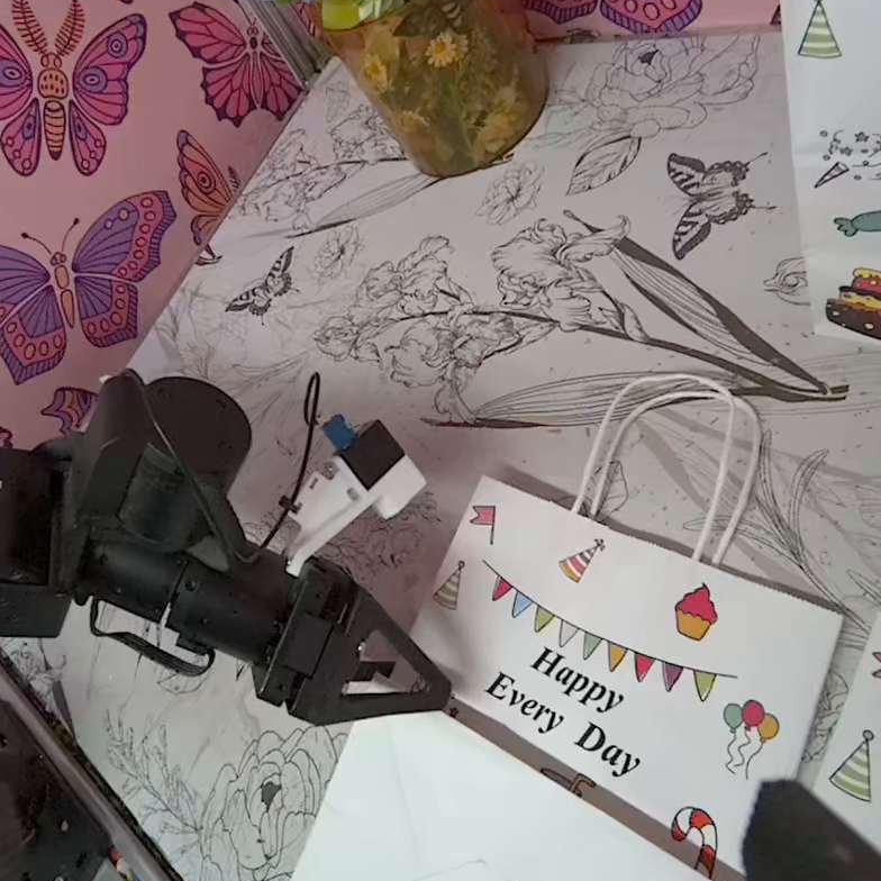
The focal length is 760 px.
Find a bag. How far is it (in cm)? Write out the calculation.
Pixel: (654, 668)
Edge pixels: (482, 477), (816, 700)
Apparent size = √((816 − 482)² + (700 − 477)²) = 402 px
True size ≈ 22.1 cm
Distance from the camera = focal length × true size / apparent size = 760 × 22.1 / 402 = 41.8 cm
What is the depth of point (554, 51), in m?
0.705
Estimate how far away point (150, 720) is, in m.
0.569
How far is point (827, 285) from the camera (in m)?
0.419
